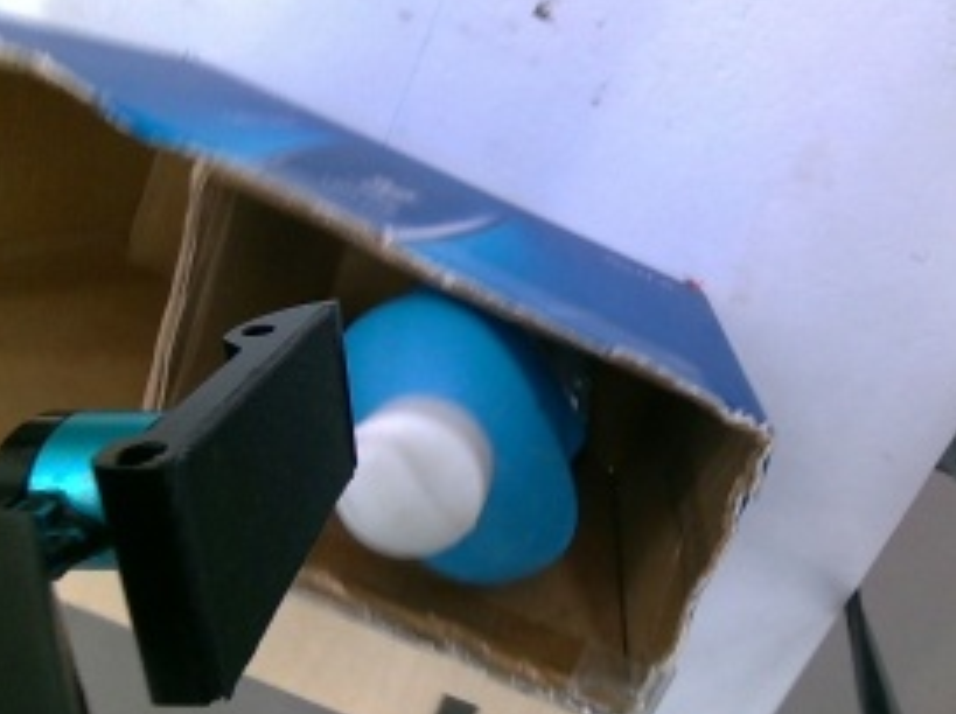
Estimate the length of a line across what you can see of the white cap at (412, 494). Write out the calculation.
True size ≈ 3.6 cm
Edge pixels: (398, 558), (435, 401)
Apparent size = √((435 - 398)² + (558 - 401)²) = 161 px
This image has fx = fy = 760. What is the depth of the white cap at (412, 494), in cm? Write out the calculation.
Distance from the camera = focal length · true size / apparent size = 760 · 3.6 / 161 = 17.0 cm
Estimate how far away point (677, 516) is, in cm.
24.5
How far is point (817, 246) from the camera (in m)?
0.342
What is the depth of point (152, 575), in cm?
6.7
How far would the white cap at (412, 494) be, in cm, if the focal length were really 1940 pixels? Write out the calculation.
Distance from the camera = focal length · true size / apparent size = 1940 · 3.6 / 161 = 43.4 cm
